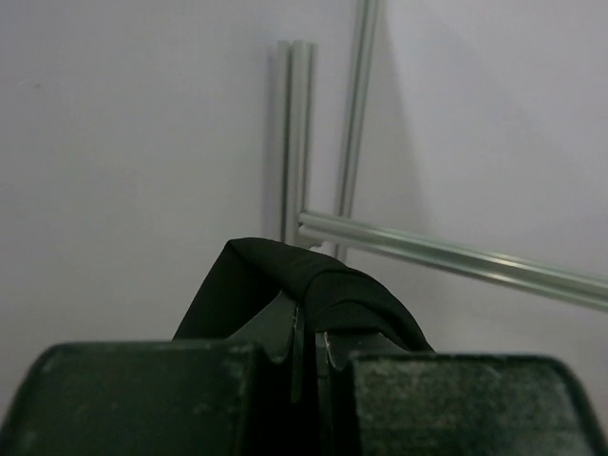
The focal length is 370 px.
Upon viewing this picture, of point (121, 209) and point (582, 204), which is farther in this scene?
point (582, 204)

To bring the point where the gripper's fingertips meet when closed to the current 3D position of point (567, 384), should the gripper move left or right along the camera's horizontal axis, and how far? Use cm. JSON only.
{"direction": "right", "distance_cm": 2.1}

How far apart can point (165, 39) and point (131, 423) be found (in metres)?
0.356

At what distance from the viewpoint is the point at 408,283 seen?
0.796 meters

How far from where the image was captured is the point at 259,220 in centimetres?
50.5

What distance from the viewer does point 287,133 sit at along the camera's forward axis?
488 mm

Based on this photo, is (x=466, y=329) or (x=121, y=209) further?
(x=466, y=329)

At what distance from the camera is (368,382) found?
1.25 inches

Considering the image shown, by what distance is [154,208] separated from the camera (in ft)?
1.149

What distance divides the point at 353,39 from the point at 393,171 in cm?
25.6

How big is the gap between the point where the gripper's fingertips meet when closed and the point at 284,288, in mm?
34

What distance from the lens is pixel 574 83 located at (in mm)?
576

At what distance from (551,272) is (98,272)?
0.452 m

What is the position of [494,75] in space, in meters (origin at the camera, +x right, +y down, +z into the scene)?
(0.313, -0.258, 0.620)

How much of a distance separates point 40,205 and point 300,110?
12.16 inches

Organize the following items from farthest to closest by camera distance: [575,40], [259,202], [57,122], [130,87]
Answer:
[575,40] → [259,202] → [130,87] → [57,122]

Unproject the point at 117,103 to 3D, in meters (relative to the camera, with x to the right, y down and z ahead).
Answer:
(-0.154, -0.101, 0.295)

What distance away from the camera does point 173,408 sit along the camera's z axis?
31mm

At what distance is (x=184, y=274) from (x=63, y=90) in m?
0.211

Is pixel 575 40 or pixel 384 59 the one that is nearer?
pixel 575 40

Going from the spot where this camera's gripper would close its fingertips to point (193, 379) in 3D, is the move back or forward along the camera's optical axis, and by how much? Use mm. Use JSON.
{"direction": "back", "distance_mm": 117}

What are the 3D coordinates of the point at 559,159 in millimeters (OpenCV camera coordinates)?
(417, -116, 611)

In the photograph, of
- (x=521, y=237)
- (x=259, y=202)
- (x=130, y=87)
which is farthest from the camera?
(x=521, y=237)

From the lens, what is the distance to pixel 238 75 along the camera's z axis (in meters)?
0.406

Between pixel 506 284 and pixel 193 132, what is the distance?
37.7 centimetres

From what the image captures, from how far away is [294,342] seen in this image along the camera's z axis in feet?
0.252

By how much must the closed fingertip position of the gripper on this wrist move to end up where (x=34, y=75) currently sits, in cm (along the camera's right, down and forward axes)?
(-18.2, -12.0, 9.3)
